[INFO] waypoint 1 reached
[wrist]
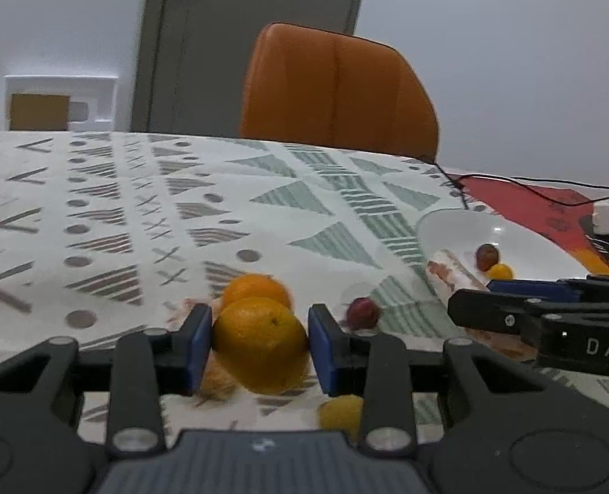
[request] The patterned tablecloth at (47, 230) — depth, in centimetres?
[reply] Maybe 27.8 centimetres.
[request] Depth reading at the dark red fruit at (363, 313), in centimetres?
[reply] Around 27.4 centimetres.
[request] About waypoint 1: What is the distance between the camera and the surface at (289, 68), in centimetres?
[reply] Estimated at 74.4 centimetres.
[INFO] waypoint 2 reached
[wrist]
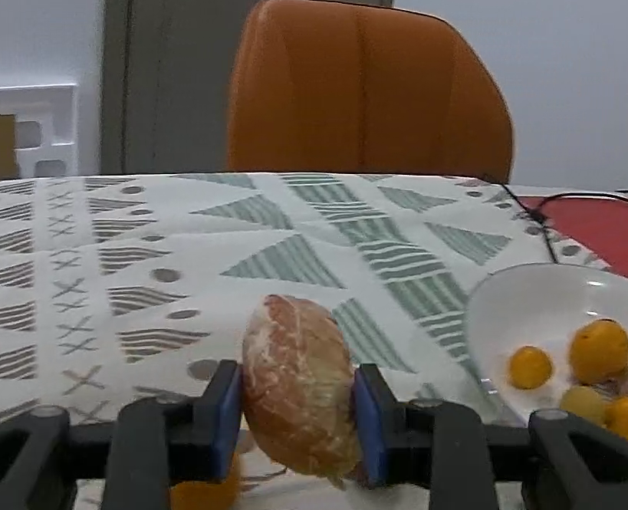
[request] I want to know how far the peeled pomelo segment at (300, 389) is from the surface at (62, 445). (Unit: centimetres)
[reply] Somewhere around 6.2 centimetres.
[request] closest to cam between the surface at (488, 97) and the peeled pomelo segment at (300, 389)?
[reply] Looks like the peeled pomelo segment at (300, 389).
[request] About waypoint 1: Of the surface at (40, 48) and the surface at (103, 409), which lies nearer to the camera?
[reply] The surface at (103, 409) is the nearer one.
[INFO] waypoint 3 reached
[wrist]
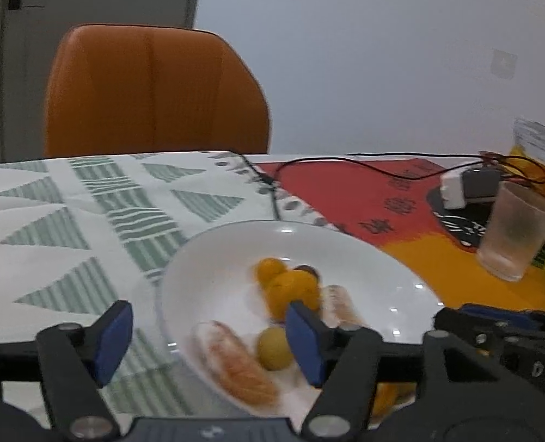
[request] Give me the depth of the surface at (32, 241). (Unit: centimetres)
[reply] The depth is 28.7 centimetres.
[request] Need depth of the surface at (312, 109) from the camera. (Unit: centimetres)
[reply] Looks like 114.1 centimetres.
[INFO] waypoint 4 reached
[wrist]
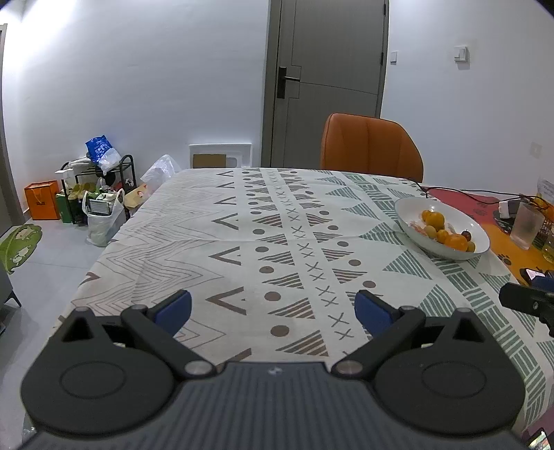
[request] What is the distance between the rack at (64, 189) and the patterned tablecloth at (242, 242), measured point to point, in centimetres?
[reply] It's about 204.7 centimetres.
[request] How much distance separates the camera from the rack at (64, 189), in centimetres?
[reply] Depth: 154.2 centimetres.
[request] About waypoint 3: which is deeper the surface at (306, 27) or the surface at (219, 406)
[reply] The surface at (306, 27) is further away.
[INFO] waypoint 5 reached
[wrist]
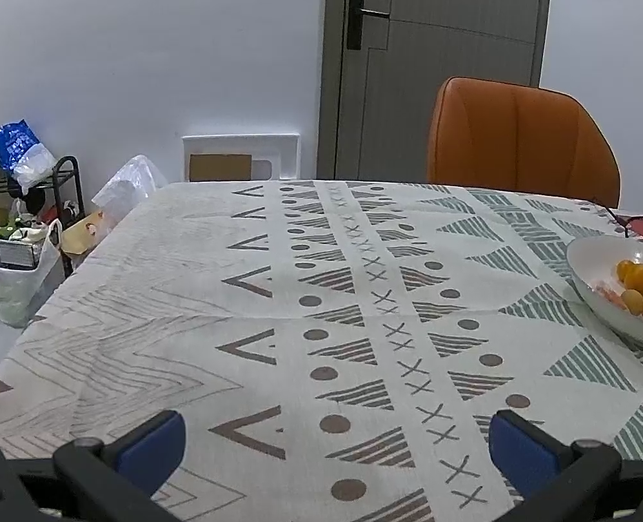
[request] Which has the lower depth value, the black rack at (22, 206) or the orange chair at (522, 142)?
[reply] I'd say the orange chair.
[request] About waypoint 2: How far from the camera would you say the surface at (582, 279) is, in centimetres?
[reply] Depth: 35.4 centimetres.
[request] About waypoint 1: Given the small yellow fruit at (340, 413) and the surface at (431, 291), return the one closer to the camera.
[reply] That would be the small yellow fruit at (340, 413).
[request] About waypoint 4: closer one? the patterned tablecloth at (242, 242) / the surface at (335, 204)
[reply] Looks like the patterned tablecloth at (242, 242).
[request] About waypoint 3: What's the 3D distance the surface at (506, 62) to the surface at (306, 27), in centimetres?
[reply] Close to 62.2 centimetres.
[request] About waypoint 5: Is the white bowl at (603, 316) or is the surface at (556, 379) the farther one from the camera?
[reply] I think the white bowl at (603, 316).
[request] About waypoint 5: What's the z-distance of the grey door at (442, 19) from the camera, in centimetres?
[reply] The grey door at (442, 19) sits about 162.3 centimetres away.
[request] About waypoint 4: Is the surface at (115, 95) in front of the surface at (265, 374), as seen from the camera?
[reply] No.
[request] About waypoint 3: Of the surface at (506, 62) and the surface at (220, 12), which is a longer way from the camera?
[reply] The farther one is the surface at (220, 12).
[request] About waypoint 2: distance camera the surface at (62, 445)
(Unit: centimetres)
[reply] Roughly 8.6 centimetres.
